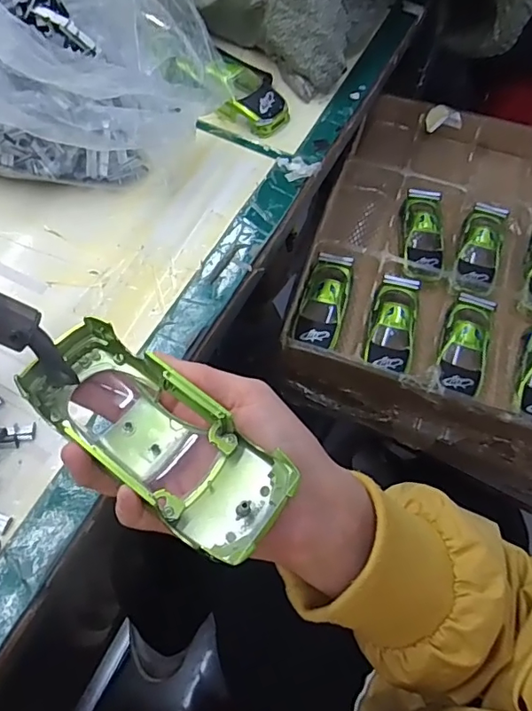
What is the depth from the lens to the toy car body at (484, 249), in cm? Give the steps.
Edge pixels: (488, 205), (470, 291)
Physical span across the view ~ 11.2 cm
Span in the image = sqrt((488 - 470)**2 + (291 - 205)**2) = 88 px
Focal length ~ 520 px
Depth = focal length * physical span / span in the image = 520 * 11.2 / 88 = 66.2 cm
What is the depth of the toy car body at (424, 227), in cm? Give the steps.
Edge pixels: (420, 189), (423, 276)
Physical span across the view ~ 11.2 cm
Span in the image = sqrt((423 - 420)**2 + (276 - 189)**2) = 87 px
Depth = focal length * physical span / span in the image = 520 * 11.2 / 87 = 66.9 cm
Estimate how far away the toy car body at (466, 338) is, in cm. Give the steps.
Edge pixels: (473, 296), (456, 392)
Physical span across the view ~ 11.0 cm
Span in the image = sqrt((473 - 456)**2 + (392 - 296)**2) = 97 px
Depth = focal length * physical span / span in the image = 520 * 11.0 / 97 = 59.0 cm
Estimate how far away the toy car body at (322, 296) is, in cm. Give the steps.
Edge pixels: (337, 256), (310, 345)
Physical span across the view ~ 10.6 cm
Span in the image = sqrt((337 - 310)**2 + (345 - 256)**2) = 93 px
Depth = focal length * physical span / span in the image = 520 * 10.6 / 93 = 59.3 cm
